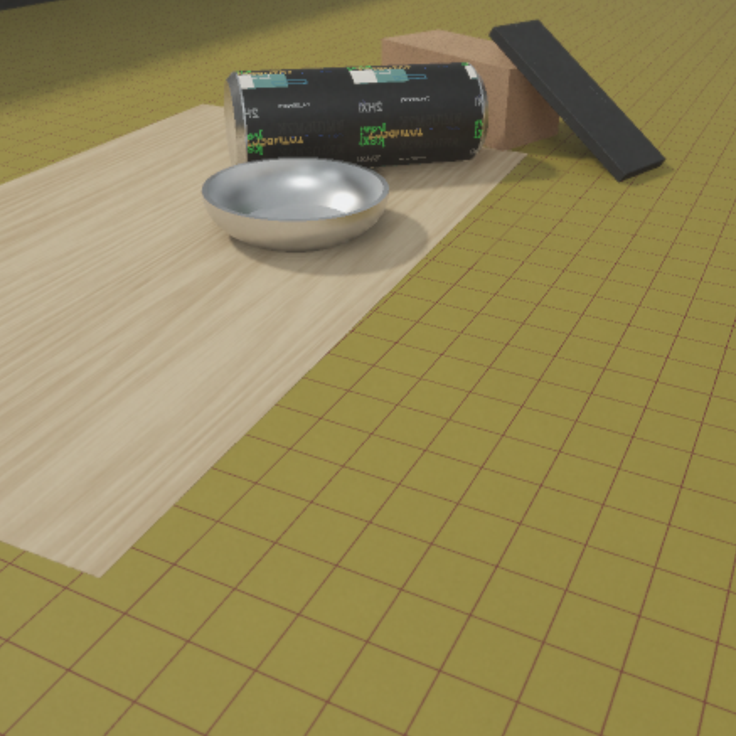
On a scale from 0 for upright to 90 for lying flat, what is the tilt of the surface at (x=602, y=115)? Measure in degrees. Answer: 58 degrees
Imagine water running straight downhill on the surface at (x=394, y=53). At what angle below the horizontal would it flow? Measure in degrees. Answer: 89 degrees
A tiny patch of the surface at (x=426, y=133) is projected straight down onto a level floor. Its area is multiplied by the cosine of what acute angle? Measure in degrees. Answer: 83 degrees
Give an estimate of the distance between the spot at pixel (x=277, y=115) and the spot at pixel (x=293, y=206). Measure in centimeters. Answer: 5 cm
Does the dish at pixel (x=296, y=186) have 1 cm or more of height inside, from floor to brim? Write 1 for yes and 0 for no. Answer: 1
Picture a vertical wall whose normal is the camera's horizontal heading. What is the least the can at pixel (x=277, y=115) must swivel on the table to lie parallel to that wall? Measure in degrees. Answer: 15 degrees
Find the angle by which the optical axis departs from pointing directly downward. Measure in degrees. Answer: 59 degrees
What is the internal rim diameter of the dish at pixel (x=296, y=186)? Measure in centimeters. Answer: 8 cm
